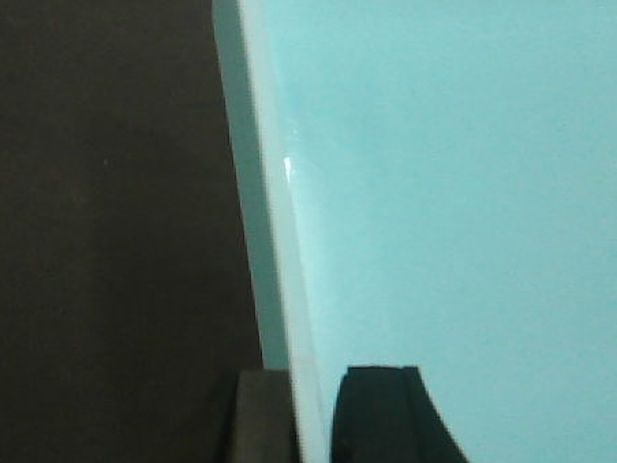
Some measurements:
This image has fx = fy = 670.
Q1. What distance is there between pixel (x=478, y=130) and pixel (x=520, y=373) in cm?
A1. 8.0 centimeters.

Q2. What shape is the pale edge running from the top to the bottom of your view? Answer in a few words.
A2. A long, narrow, straight strip

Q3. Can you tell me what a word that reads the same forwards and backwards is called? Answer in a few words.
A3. It's a palindrome

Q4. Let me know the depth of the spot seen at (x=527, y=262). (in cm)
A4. 22.2 centimeters.

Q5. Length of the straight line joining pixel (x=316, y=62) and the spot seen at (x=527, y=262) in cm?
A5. 9.5 centimeters.

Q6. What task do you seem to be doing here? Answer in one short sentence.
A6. I seem to be taking hold of the edge of a pale turquoise panel, perhaps to move it.

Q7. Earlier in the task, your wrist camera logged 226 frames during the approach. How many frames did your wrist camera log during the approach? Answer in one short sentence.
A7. My wrist camera logged 226 frames during the approach.

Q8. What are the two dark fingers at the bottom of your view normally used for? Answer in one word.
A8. Gripping

